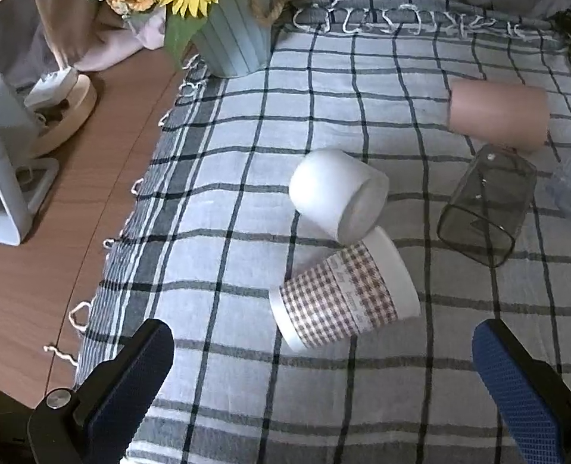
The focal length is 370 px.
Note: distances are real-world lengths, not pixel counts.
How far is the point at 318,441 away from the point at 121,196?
333mm

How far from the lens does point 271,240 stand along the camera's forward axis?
0.334 m

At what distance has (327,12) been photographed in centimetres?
49.4

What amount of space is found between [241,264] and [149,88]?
0.364 meters

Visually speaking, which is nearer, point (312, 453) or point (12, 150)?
point (312, 453)

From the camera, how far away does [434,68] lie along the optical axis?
0.434 metres

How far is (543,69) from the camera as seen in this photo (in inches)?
16.24

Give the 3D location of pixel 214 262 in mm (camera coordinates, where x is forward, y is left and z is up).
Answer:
(331, 65, -28)

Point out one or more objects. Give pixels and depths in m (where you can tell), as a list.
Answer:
- sunflower vase (231, 33): 0.411 m
- gingham paper cup (344, 298): 0.234 m
- pink cup (499, 114): 0.311 m
- smoky glass (489, 204)
- white cup (337, 195): 0.273 m
- checked cloth (231, 279): 0.319 m

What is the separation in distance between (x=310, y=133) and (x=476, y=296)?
245 millimetres

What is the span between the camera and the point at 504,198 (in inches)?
12.39

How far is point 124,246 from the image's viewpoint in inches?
14.02

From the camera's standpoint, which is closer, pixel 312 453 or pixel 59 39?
pixel 312 453

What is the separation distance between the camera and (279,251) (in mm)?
326

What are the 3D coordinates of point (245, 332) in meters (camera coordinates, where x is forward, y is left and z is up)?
(0.292, 0.034, -0.083)

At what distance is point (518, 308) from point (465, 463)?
0.450 feet

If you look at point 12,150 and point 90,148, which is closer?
point 12,150

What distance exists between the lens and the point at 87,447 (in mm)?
60
